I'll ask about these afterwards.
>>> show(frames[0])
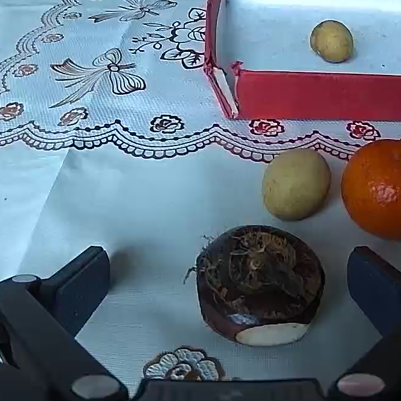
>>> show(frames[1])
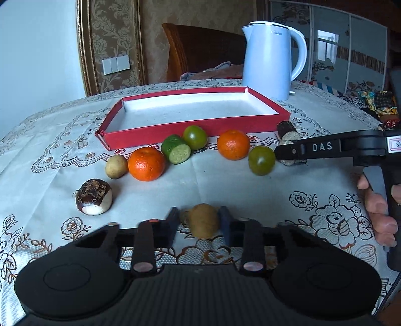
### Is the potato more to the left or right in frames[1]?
left

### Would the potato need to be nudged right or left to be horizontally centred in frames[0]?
left

